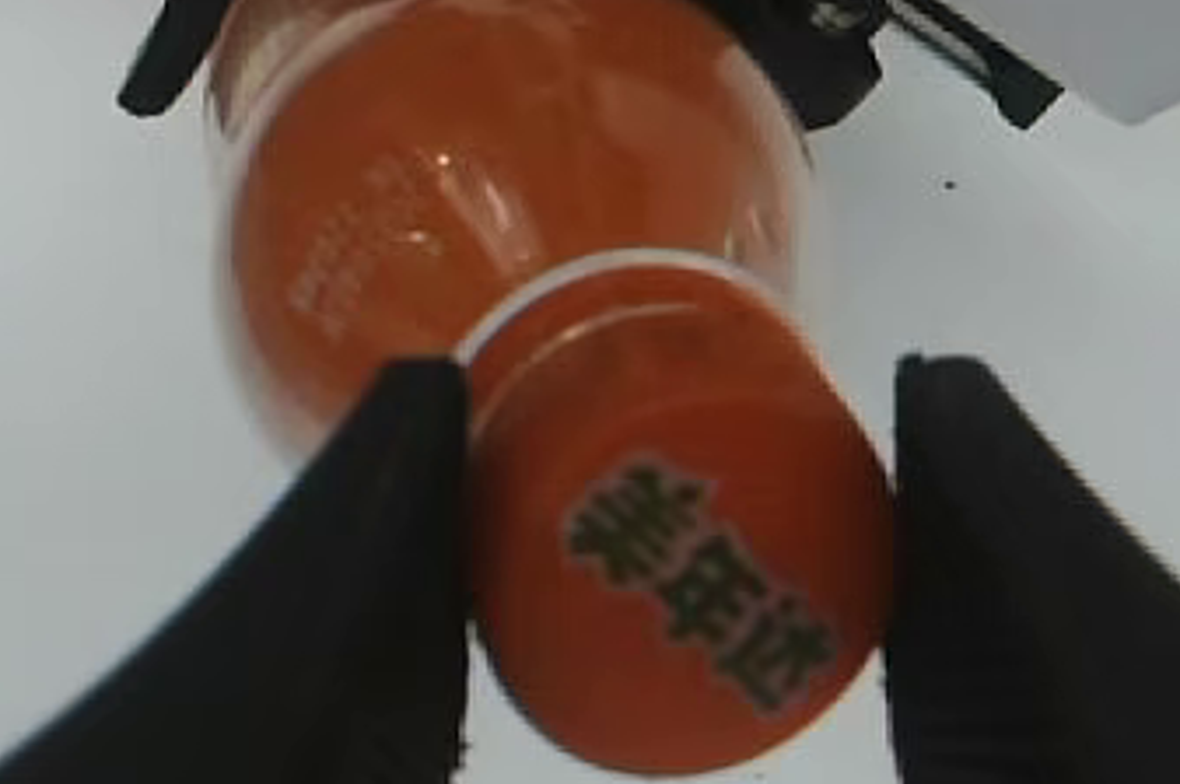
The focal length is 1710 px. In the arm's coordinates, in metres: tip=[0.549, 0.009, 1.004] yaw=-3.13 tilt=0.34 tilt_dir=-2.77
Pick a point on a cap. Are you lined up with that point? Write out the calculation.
Cap: pixel (681, 554)
Where the gripper would land: (689, 498)
Offset right in the picture ≈ -0.004 m
Offset up in the picture ≈ 0.002 m
Picture right, in the arm's axes = (cos(yaw), sin(yaw)) = (cos(-3.13), sin(-3.13)) = (-1.000, -0.012)
Picture up, in the arm's axes = (-sin(yaw), cos(yaw)) = (0.012, -1.000)
Move = offset right × picture right + offset up × picture up = -0.004 × (-1.000, -0.012) + 0.002 × (0.012, -1.000) = (0.004, -0.002) m
Target = tip + move = (0.549, 0.009) + (0.004, -0.002) = (0.553, 0.007) m
Length of the move = √(0.004² + (-0.002)²) = 0.004 m
Lined up (within 0.02 m)? 0.004 < 0.02, so yes
